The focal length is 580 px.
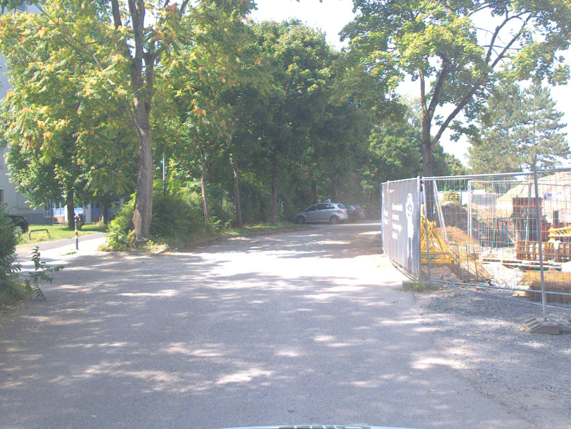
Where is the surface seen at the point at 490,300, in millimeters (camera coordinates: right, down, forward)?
(3327, 1326, 9312)

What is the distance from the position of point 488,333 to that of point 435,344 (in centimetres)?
89

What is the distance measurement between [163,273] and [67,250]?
22.6ft

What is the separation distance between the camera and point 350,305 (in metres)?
8.89

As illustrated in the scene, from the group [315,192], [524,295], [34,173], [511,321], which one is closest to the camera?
[511,321]

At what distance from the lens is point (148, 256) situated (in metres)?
16.4

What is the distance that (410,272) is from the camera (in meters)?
11.5

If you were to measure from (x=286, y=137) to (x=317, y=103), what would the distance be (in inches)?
178

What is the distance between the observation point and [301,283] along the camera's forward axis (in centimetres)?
1133

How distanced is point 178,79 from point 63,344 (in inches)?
605

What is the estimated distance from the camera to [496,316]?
792 cm

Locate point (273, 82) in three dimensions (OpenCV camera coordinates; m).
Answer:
(-0.43, -4.53, 20.79)

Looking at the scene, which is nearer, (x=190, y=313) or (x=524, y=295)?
(x=190, y=313)

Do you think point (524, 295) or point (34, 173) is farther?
point (34, 173)

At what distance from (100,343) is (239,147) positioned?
69.7 feet

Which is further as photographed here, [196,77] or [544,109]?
[544,109]

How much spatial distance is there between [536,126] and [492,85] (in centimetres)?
5766

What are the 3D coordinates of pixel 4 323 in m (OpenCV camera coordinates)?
(-3.58, 1.32, 7.42)

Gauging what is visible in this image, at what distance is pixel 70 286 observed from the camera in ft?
35.2

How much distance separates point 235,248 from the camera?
755 inches

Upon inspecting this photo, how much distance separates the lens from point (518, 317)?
781 cm

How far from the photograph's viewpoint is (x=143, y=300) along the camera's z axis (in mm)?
9241

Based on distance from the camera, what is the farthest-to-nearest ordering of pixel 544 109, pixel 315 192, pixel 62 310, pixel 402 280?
pixel 544 109
pixel 315 192
pixel 402 280
pixel 62 310
